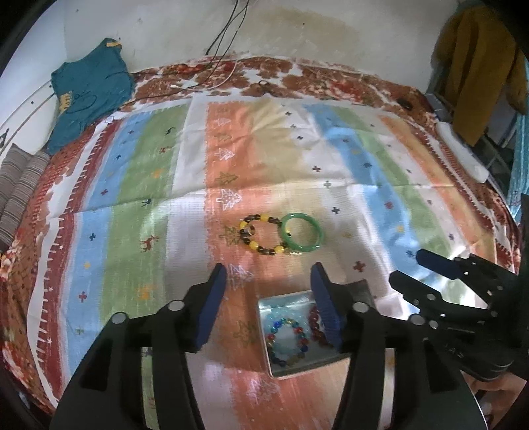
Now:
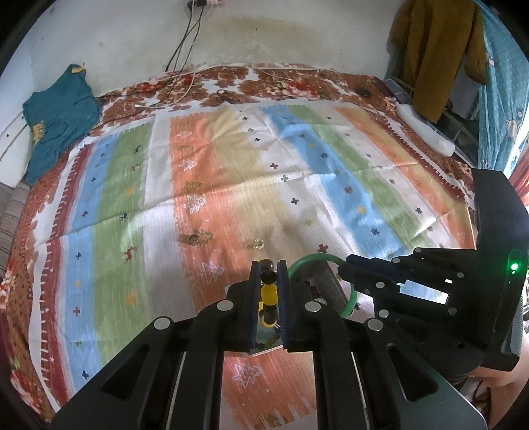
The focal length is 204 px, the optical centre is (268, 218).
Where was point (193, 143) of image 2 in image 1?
[232, 131]
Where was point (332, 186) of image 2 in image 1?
[374, 199]
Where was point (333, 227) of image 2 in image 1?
[371, 243]
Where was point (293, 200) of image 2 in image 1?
[334, 209]
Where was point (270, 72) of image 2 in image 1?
[315, 69]
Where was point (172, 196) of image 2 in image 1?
[203, 186]
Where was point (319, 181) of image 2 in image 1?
[361, 192]
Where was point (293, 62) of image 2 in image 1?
[337, 62]
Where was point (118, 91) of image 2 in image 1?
[154, 70]
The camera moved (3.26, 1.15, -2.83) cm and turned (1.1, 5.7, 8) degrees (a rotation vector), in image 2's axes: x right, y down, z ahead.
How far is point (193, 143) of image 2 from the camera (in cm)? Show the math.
Same point in image 1: (232, 131)
Lens distortion: too large to triangulate
Estimated depth ≈ 48.5 cm
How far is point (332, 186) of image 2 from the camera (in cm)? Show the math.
Same point in image 1: (374, 199)
Lens distortion: too large to triangulate
Estimated depth ≈ 44.2 cm
